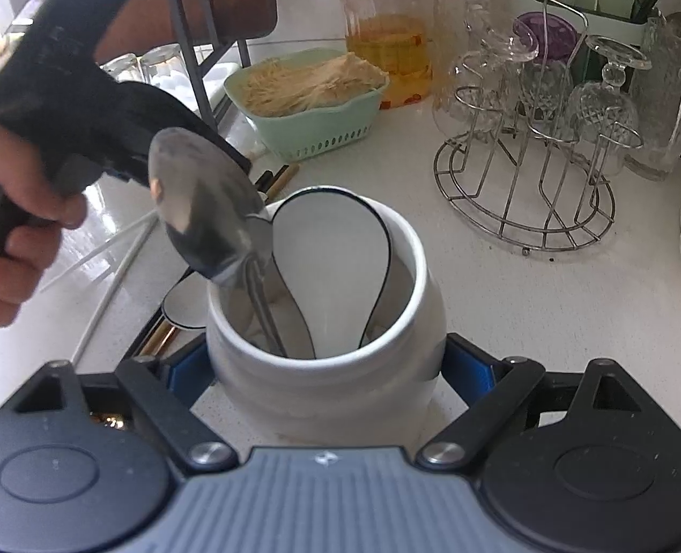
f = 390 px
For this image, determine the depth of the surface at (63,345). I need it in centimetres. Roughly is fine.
Approx. 25cm
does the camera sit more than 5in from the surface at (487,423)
No
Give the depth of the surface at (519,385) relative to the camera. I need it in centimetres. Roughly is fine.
Approx. 8cm
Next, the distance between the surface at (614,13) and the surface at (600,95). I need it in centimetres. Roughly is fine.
Approx. 17cm
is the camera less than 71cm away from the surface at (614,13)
Yes
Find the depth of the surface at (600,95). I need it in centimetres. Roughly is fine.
Approx. 25cm
